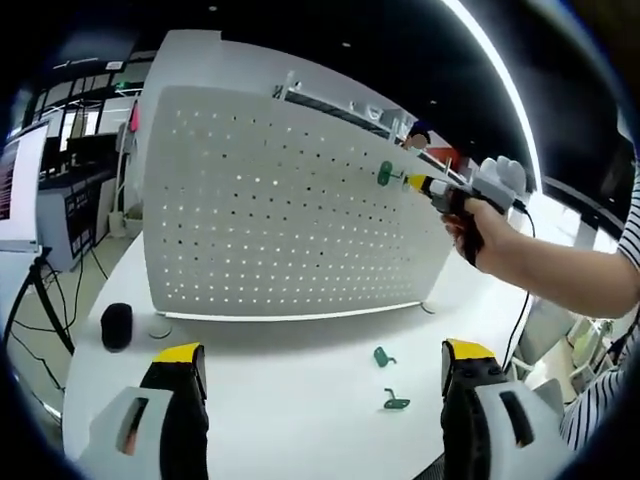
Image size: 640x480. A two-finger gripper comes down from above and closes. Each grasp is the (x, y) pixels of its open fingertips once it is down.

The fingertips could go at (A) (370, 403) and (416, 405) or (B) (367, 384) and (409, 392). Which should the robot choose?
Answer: A

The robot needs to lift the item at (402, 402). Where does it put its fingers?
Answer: [[372, 401], [415, 407]]

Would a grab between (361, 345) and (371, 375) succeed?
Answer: No

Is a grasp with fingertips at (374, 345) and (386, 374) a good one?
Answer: Yes

